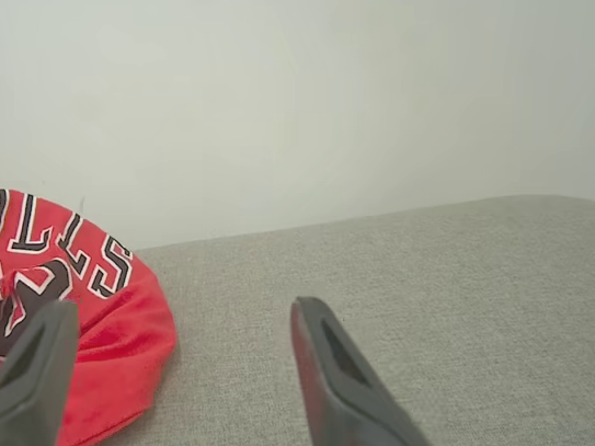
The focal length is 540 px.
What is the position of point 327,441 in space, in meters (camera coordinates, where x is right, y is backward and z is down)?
(0.005, -0.084, 0.035)

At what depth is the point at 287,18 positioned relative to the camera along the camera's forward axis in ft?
1.791

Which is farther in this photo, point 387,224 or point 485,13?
point 485,13

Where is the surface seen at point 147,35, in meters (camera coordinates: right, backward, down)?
(-0.146, -0.528, -0.181)

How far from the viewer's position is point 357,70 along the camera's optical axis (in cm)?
57.4

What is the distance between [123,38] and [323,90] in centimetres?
20.4

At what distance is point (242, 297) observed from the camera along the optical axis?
1.109 feet

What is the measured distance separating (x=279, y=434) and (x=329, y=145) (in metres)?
0.406

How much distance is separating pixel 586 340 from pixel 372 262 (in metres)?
0.133

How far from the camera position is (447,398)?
0.248 meters

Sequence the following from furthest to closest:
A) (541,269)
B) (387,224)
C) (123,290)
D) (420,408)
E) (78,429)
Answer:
1. (387,224)
2. (541,269)
3. (123,290)
4. (420,408)
5. (78,429)

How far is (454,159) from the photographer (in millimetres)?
619

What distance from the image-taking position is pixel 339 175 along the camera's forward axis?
23.80 inches

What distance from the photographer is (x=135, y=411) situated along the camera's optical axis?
219mm

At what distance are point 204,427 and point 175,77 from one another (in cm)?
40.2

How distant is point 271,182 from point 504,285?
30.7 centimetres

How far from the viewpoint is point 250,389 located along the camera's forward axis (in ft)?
0.834

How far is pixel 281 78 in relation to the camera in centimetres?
56.3

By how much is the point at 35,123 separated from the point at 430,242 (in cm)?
40.3

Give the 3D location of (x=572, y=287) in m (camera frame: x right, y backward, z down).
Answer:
(0.159, -0.336, 0.039)

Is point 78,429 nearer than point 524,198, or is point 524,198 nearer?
point 78,429

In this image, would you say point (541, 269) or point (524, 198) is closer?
point (541, 269)

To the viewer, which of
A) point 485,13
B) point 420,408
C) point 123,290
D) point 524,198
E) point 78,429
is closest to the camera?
point 78,429
